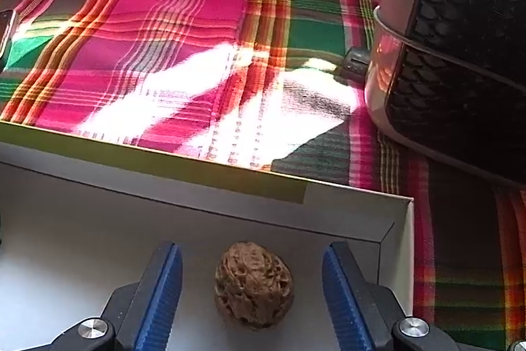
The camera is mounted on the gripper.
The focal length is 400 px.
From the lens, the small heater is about 11 cm away.
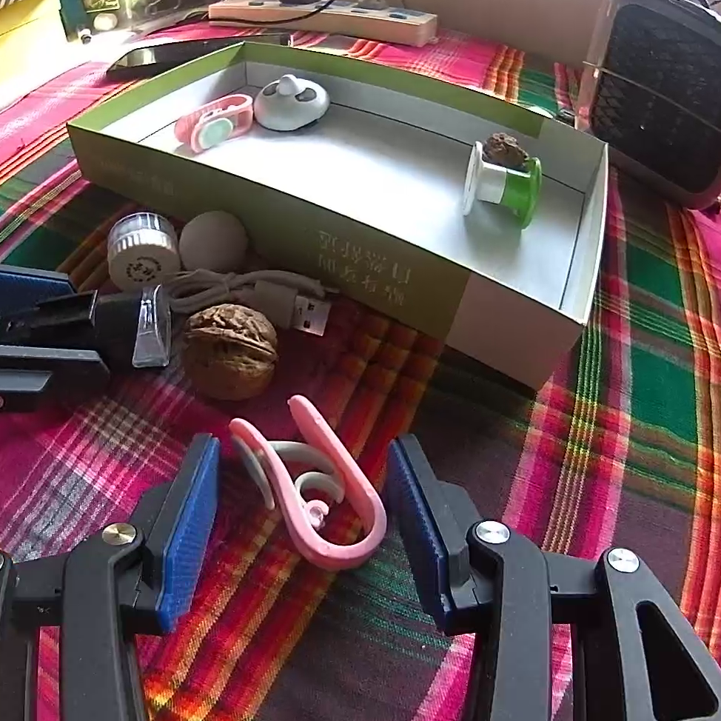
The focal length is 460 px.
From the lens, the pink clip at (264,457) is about 11 cm away.
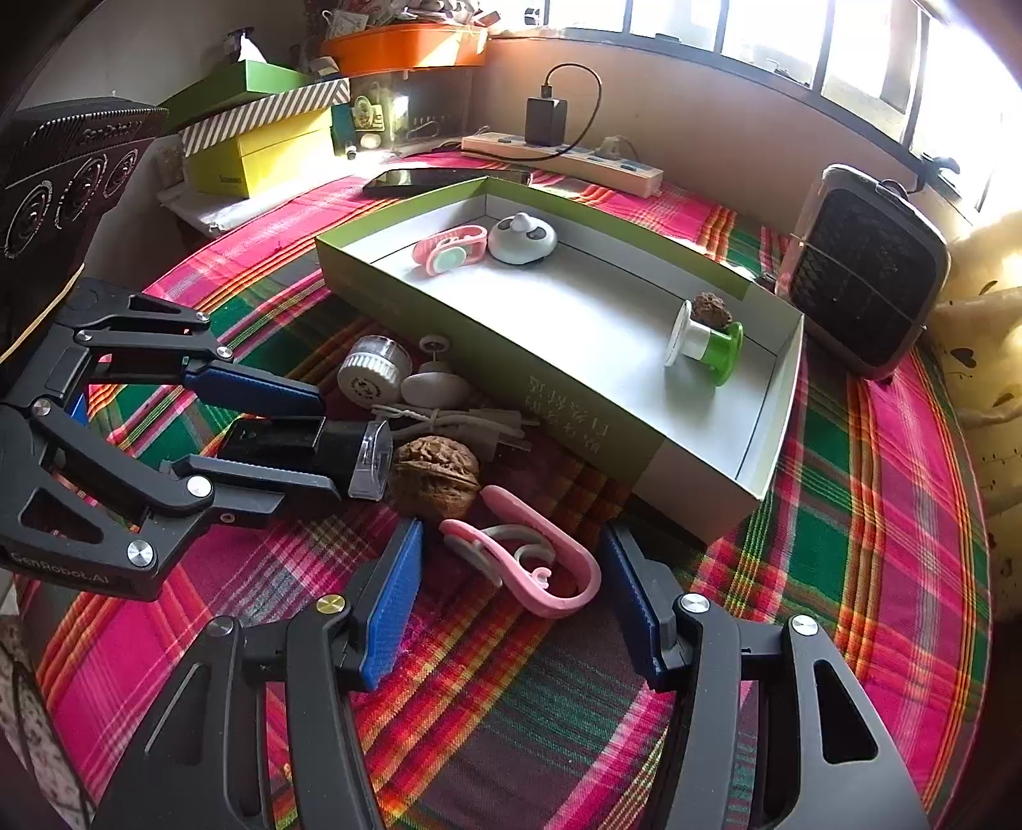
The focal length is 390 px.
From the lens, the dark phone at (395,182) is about 31 cm away.
